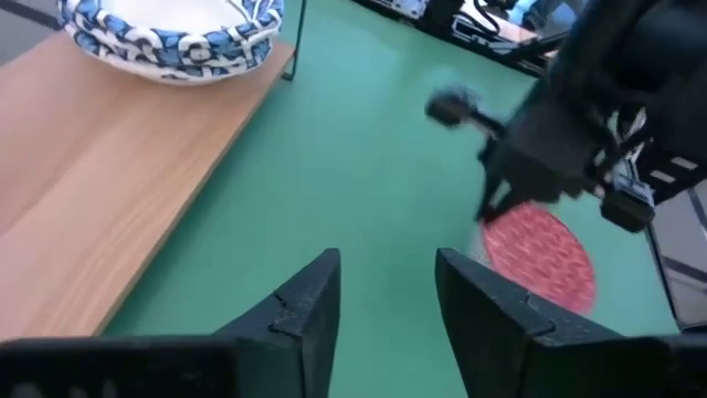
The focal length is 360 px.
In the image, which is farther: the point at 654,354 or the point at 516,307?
the point at 516,307

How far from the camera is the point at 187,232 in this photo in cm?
32.2

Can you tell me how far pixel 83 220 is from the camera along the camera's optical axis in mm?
264

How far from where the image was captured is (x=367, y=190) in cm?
41.0

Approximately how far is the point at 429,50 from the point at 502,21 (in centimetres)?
23.2

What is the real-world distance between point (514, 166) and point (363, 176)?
0.209 m

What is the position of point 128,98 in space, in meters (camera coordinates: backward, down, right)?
(-0.336, -0.098, -0.217)

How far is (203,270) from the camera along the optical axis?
30.3cm

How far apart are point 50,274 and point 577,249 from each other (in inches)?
17.55

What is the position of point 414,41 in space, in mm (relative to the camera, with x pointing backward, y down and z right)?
(-628, -284, 102)

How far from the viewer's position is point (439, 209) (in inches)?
16.71

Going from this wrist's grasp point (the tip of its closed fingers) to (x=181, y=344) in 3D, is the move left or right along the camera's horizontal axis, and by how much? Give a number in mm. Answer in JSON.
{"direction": "left", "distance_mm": 28}

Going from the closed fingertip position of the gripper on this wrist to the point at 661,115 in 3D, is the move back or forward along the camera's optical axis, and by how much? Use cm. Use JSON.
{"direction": "forward", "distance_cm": 7.2}

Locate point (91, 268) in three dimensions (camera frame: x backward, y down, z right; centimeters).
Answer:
(-24.8, 4.6, -18.6)

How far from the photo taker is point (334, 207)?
1.259ft

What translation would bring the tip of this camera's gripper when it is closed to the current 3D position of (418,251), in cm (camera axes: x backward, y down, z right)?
(-27.2, 3.3, 5.5)

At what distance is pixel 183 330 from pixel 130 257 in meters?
0.067

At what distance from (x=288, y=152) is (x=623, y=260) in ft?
1.494

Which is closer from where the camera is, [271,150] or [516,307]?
[516,307]

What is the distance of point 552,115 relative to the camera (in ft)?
0.799

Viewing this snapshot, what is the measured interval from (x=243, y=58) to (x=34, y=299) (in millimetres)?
241

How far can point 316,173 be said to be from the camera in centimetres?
40.4

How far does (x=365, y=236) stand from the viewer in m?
0.373

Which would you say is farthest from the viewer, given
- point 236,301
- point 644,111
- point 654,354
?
point 236,301

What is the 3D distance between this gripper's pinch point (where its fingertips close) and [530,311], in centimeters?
4.9

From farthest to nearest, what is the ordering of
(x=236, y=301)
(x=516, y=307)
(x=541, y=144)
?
(x=236, y=301)
(x=541, y=144)
(x=516, y=307)

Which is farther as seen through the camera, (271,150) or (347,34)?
(347,34)
